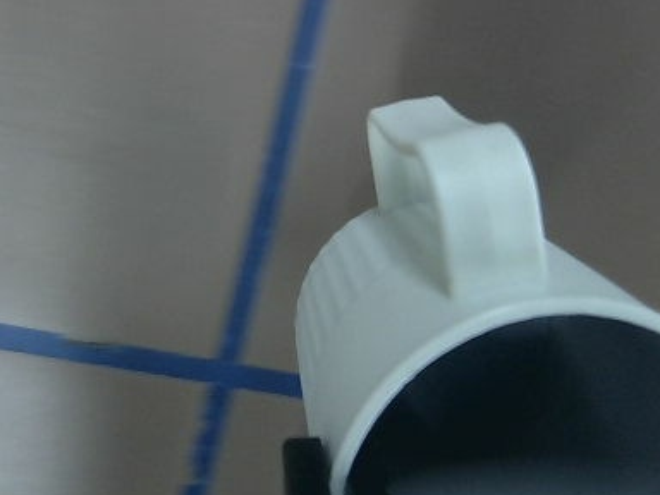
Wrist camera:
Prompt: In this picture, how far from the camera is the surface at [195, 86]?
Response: 290 millimetres

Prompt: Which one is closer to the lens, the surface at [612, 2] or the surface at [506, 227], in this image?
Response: The surface at [506, 227]

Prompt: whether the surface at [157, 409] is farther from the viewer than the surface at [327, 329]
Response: Yes

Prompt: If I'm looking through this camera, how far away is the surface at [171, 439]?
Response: 314 millimetres

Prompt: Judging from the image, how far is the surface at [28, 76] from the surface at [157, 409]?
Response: 136 millimetres

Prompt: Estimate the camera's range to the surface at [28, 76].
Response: 279 millimetres

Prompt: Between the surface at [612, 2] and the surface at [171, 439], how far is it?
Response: 241 millimetres

